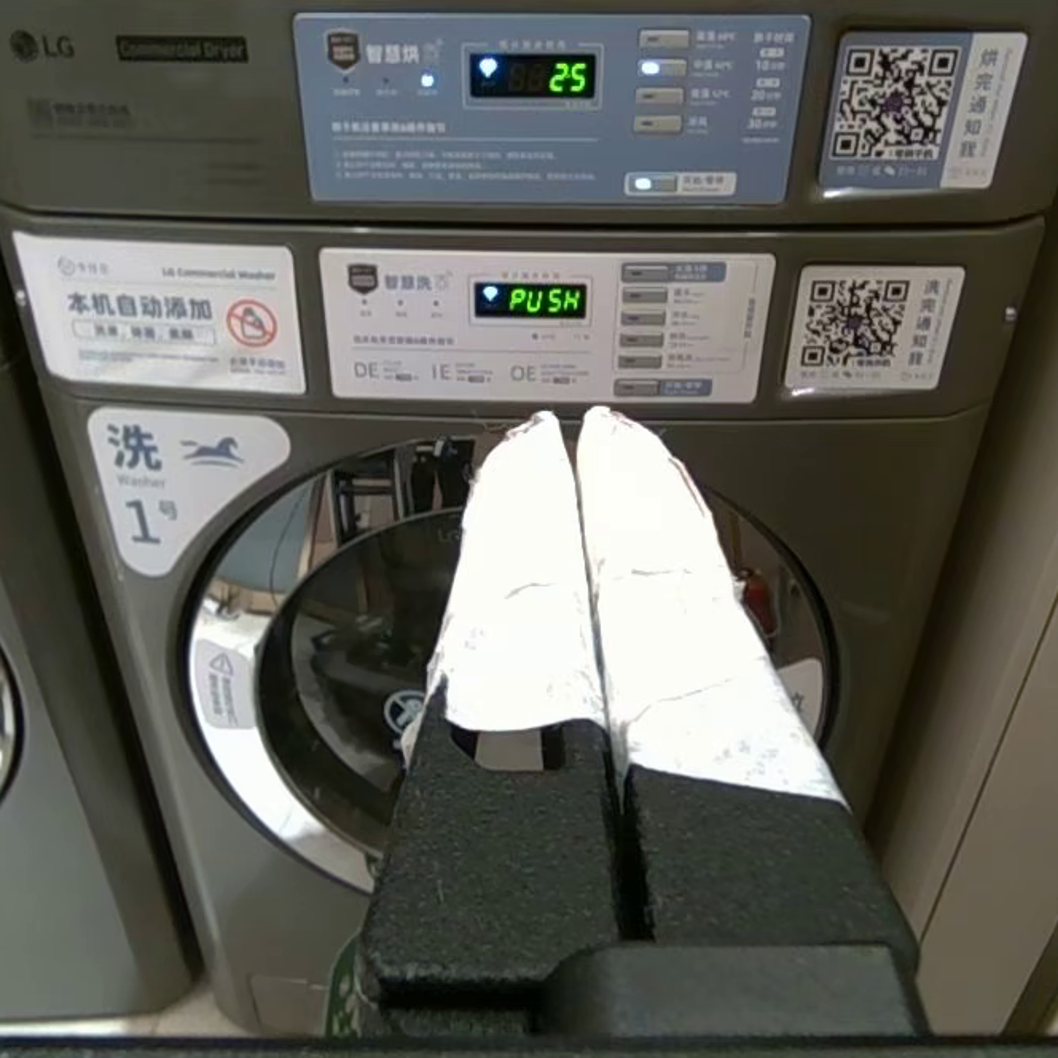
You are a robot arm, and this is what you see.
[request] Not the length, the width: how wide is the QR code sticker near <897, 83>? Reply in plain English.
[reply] I'd say 6.5 centimeters.
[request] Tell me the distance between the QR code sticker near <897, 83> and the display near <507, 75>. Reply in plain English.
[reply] Looks like 21.8 centimeters.
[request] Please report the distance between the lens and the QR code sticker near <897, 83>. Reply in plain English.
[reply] Around 58.5 centimeters.
